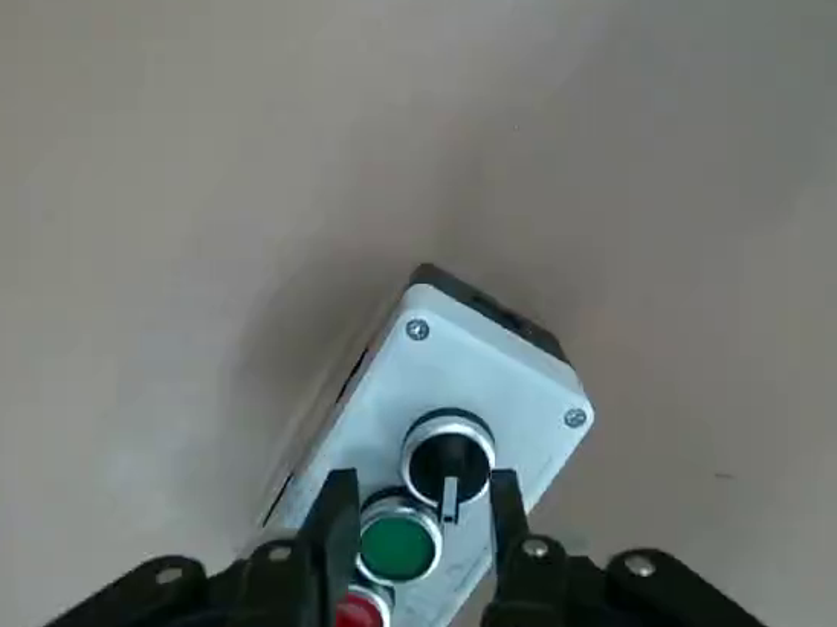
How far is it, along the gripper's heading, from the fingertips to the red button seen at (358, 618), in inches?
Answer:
About 1.0 inches
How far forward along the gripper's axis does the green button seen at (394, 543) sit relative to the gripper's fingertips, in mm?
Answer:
About 23 millimetres
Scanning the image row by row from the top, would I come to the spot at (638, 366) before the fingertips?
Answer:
Yes
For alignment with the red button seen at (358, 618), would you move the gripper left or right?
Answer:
Left
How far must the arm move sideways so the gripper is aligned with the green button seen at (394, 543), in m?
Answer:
Left: 0.012 metres
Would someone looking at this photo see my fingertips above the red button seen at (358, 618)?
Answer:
Yes
